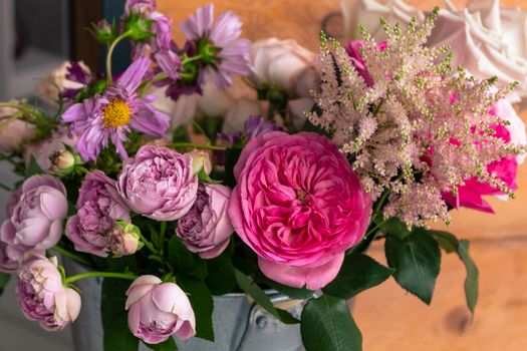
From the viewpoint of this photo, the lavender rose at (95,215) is 66.5 cm away.
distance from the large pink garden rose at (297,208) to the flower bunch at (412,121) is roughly 8.5 cm
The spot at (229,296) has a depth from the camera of 70.3 cm.
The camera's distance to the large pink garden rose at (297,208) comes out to 65.8 cm.
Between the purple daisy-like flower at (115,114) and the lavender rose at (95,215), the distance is 7.2 cm.
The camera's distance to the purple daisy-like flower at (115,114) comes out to 70.0 cm.
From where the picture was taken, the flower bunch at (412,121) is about 64.3 cm away.
